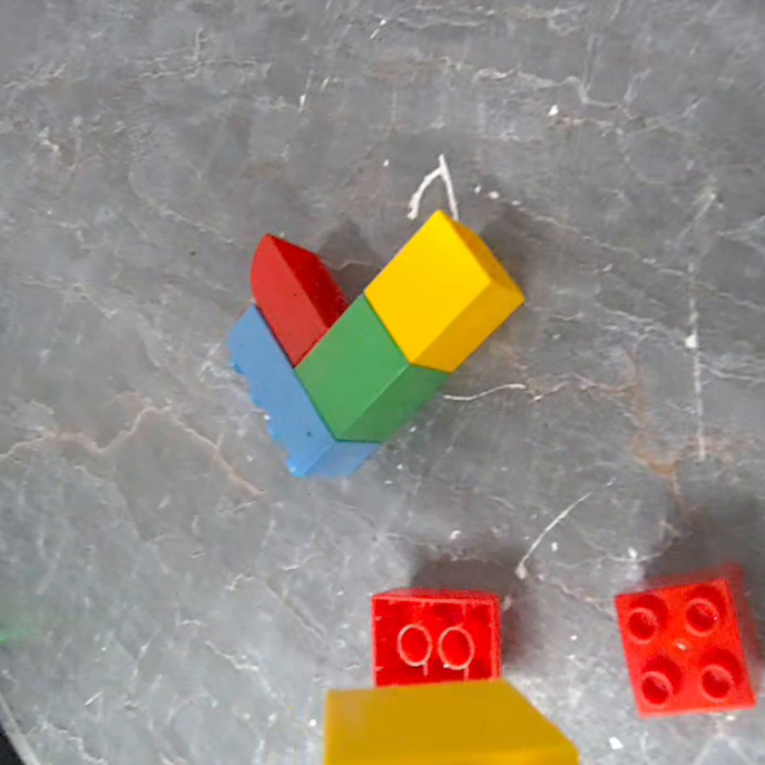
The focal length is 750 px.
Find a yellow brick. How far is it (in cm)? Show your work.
Pixel: (442, 293)
Edges: (395, 341), (488, 248)
Span in pixels = sqrt((488 - 395)^2 + (341 - 248)^2) = 132 px
Actual span: about 4.2 cm
Distance = focal length * actual span / span in pixels = 750 * 4.2 / 132 = 23.9 cm
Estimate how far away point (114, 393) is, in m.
0.360
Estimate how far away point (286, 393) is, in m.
0.275
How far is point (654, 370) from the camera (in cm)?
24.7
